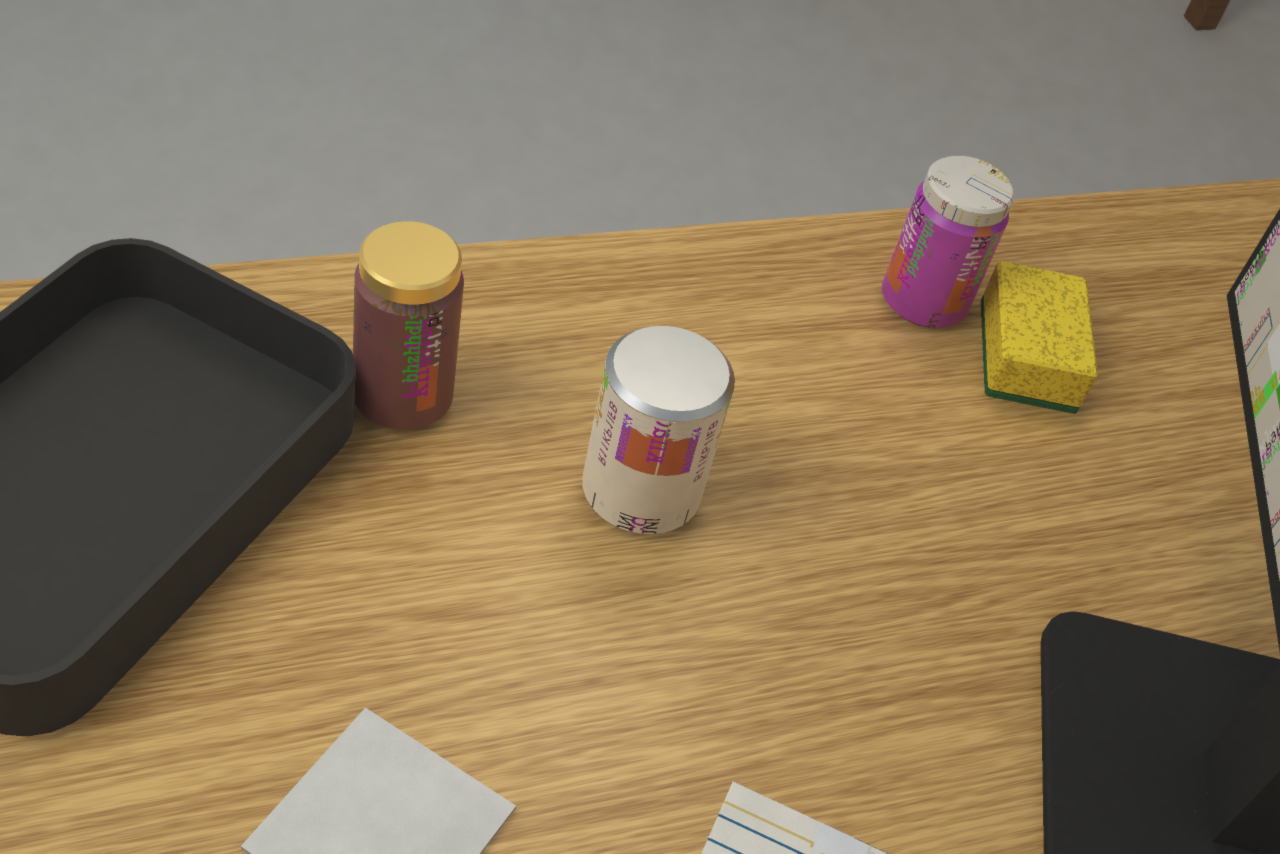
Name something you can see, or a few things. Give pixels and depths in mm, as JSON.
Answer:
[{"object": "jar", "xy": [948, 241], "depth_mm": 998}, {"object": "tile", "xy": [382, 801], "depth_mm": 752}]

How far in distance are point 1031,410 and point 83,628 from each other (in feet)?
2.031

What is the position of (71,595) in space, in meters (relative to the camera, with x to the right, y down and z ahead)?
(-0.306, 0.091, 0.803)

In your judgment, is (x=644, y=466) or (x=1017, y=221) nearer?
(x=644, y=466)

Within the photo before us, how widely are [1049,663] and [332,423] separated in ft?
1.445

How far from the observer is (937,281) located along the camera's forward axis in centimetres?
102.3

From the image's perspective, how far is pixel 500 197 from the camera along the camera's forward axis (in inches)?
81.86

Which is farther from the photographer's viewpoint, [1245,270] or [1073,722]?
[1245,270]

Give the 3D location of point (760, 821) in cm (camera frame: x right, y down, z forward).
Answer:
(6.1, 19.8, 75.1)

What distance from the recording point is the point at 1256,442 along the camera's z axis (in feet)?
2.777

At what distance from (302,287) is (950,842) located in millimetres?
536

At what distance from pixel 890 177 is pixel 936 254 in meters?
1.283

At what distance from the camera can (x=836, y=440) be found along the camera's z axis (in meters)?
0.974

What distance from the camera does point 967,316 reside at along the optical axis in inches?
42.38

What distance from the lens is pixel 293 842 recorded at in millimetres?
730

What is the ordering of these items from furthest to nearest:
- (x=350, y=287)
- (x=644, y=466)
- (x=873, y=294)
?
(x=873, y=294)
(x=350, y=287)
(x=644, y=466)

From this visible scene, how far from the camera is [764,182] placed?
2196mm

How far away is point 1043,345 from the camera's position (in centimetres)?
100.8
